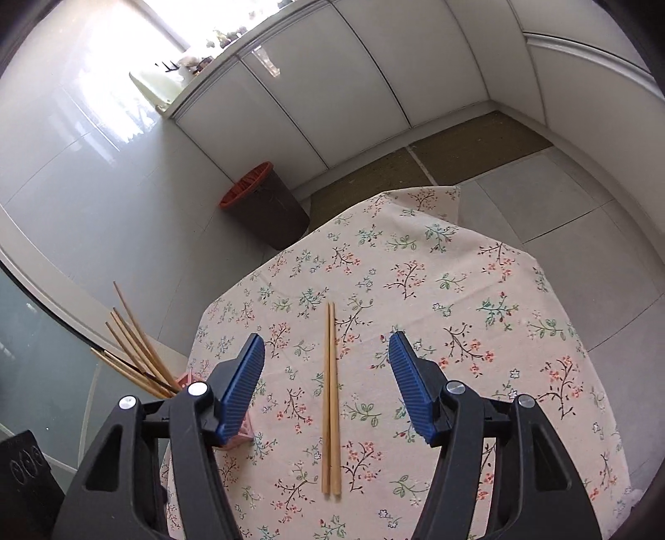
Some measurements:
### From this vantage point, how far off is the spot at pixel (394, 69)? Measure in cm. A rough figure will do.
The camera is 70 centimetres from the spot at pixel (394, 69).

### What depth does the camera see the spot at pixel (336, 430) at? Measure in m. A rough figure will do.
Roughly 0.23 metres.

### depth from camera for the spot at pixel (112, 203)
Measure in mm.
Close to 526 millimetres.

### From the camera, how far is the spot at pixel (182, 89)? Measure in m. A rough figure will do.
About 0.88 metres from the camera.

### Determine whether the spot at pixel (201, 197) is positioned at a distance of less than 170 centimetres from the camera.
Yes.

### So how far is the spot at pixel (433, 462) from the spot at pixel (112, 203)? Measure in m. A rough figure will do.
The distance is about 0.89 metres.

